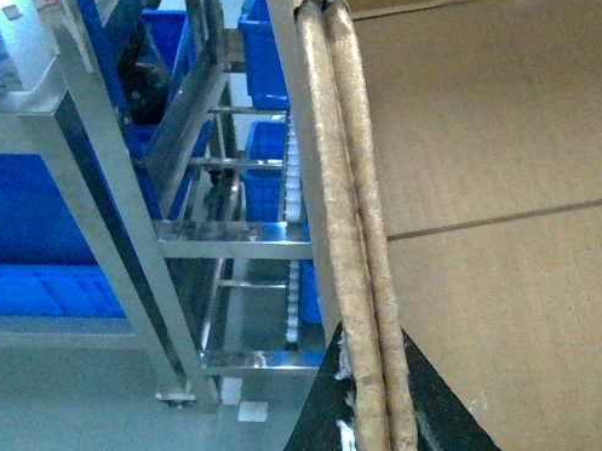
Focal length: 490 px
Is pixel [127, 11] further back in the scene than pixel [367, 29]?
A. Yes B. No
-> A
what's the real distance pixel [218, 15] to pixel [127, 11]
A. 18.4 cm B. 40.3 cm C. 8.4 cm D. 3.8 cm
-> B
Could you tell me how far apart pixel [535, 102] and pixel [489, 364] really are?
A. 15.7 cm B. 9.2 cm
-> A
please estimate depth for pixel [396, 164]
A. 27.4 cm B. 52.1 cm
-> A
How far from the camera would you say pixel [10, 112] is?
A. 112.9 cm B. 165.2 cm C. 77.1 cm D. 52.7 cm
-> D
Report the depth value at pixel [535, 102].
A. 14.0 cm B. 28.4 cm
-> B
